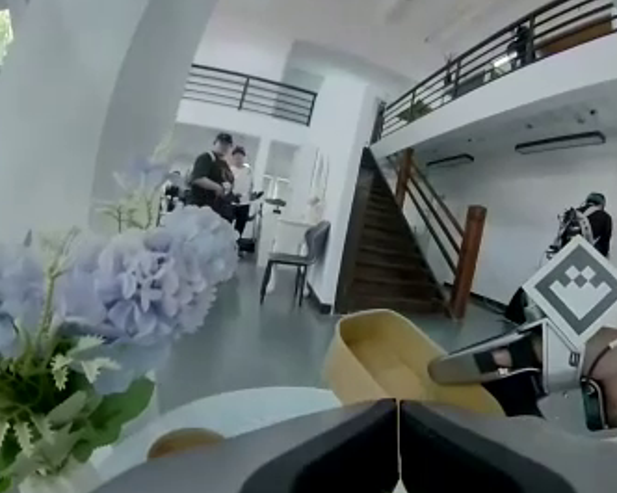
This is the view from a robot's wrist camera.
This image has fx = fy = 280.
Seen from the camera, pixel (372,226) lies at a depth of 354.5 cm.
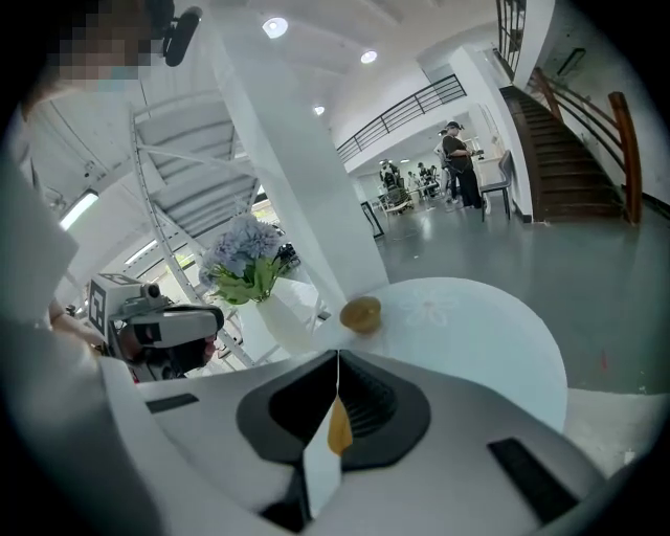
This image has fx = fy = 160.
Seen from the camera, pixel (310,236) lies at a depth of 51.0 cm.
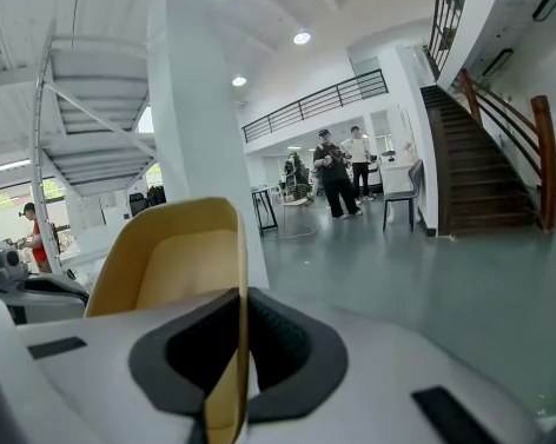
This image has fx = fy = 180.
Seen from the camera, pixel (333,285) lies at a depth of 147.8 cm.
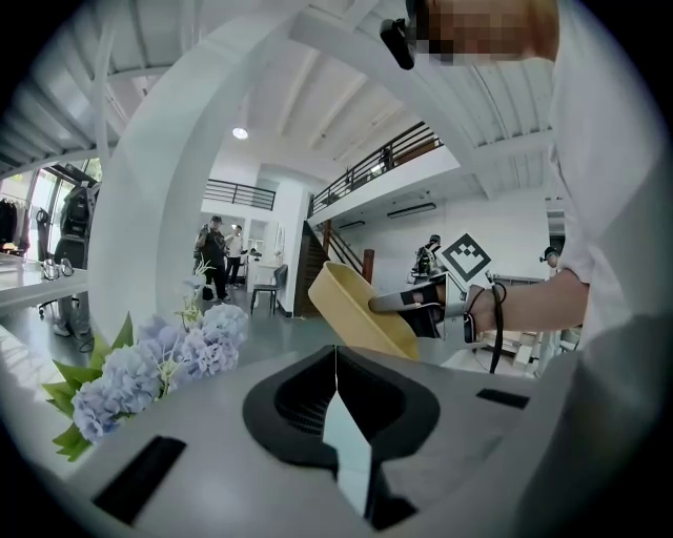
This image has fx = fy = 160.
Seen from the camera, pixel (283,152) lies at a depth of 472.6 cm.
